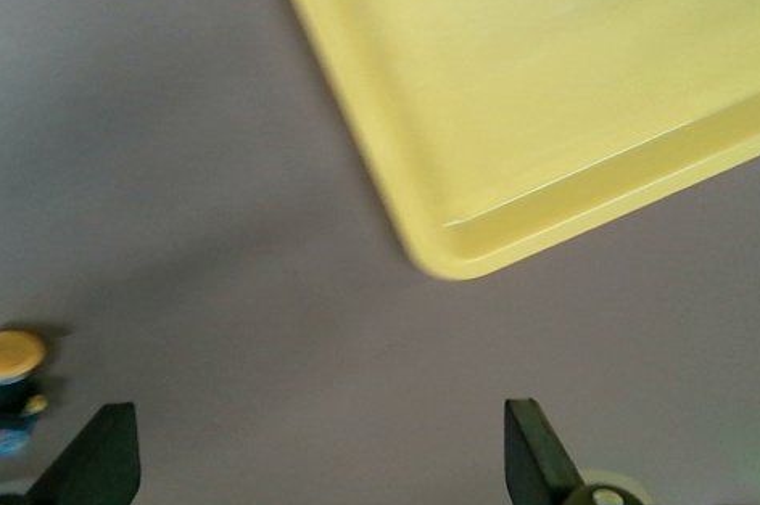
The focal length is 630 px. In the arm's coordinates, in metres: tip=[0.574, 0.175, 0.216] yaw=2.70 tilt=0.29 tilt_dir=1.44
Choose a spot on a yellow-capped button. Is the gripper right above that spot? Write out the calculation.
Yellow-capped button: at (2, 356)
Going straight down, the gripper lands at: (305, 145)
Gap right in the image ≈ -0.187 m
Gap up in the image ≈ -0.117 m
Image right, in the arm's axes = (cos(yaw), sin(yaw)) = (cos(2.70), sin(2.70)) = (-0.904, 0.427)
Image up, in the arm's axes = (-sin(yaw), cos(yaw)) = (-0.427, -0.904)
Move = gap right * image right + gap up * image up = -0.187 * (-0.904, 0.427) + (-0.117) * (-0.427, -0.904) = (0.219, 0.026) m
Target = tip + move = (0.574, 0.175) + (0.219, 0.026) = (0.793, 0.201) m
Distance to move = sqrt(0.219^2 + 0.026^2) = 0.221 m
Lined up (within 0.02 m)? 0.221 >= 0.02, so no
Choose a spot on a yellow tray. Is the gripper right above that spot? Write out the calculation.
Yellow tray: at (575, 5)
Going straight down, the gripper lands at: (305, 145)
Gap right in the image ≈ 0.156 m
Gap up in the image ≈ 0.077 m
Image right, in the arm's axes = (cos(yaw), sin(yaw)) = (cos(2.70), sin(2.70)) = (-0.904, 0.427)
Image up, in the arm's axes = (-sin(yaw), cos(yaw)) = (-0.427, -0.904)
Move = gap right * image right + gap up * image up = 0.156 * (-0.904, 0.427) + 0.077 * (-0.427, -0.904) = (-0.174, -0.003) m
Target = tip + move = (0.574, 0.175) + (-0.174, -0.003) = (0.400, 0.172) m
Distance to move = sqrt((-0.174)^2 + (-0.003)^2) = 0.174 m
Lined up (within 0.02 m)? 0.174 >= 0.02, so no
